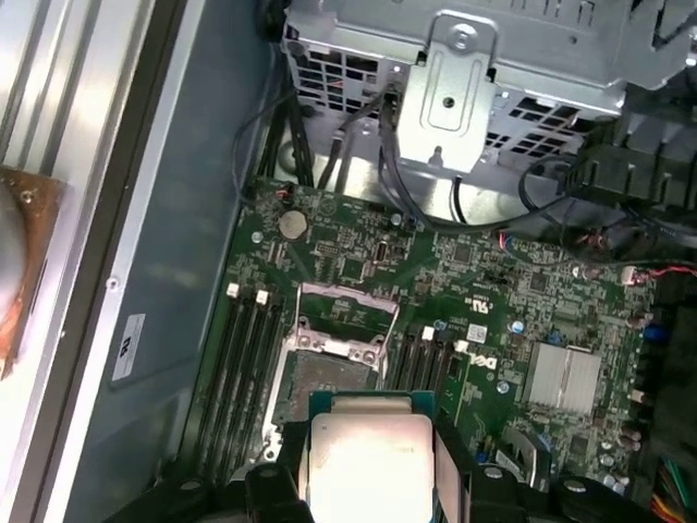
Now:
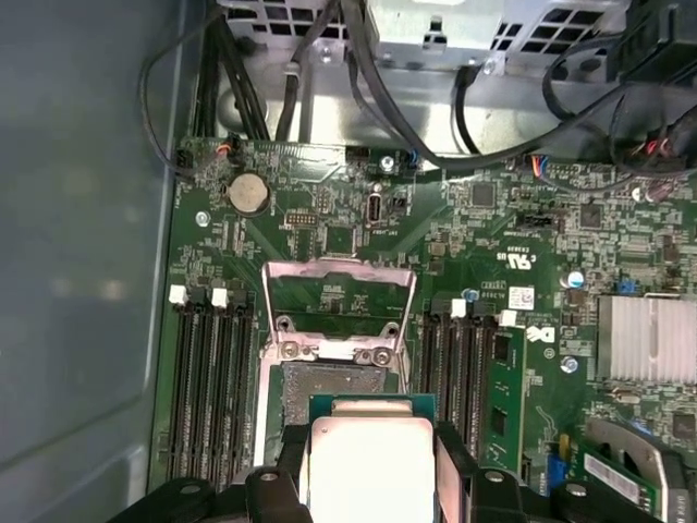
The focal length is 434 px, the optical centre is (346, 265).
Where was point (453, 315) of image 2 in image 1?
[424, 337]
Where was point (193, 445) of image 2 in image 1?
[224, 397]
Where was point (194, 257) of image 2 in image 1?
[246, 263]
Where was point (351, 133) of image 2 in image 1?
[374, 190]
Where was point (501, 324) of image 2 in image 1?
[456, 349]
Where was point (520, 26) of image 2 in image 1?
[508, 138]
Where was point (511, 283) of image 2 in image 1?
[471, 321]
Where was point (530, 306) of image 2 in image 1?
[482, 340]
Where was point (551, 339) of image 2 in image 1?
[493, 366]
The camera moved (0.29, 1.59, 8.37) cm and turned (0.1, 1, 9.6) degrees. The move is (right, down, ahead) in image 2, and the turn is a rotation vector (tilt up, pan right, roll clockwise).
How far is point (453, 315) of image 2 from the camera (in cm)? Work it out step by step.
Match in image 1: (424, 337)
Lens distortion: small
Corrected for the turn = (424, 337) rotated by (-0.1, -1, -9.6) degrees = (427, 324)
Parallax in x = 427 - 453 = -26 px
Pixels from centre = 427 - 346 = 81 px
Depth = (focal length * move right - pixels from centre * move ahead) / parallax = (434 * 0.29 - 81 * 8.37) / (-26) = (125.86 - 677.97) / (-26) = -552.11 / (-26) = 21.2 cm
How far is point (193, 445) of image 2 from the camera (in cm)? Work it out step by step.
Match in image 1: (224, 397)
Lens distortion: small
Corrected for the turn = (224, 397) rotated by (-0.1, -1, -9.6) degrees = (240, 418)
Parallax in x = 240 - 193 = 47 px
Pixels from centre = 240 - 346 = -106 px
Depth = (focal length * move right - pixels from centre * move ahead) / parallax = (434 * 0.29 - (-106) * 8.37) / 47 = (125.86 - (-887.22)) / 47 = 1013.08 / 47 = 21.6 cm
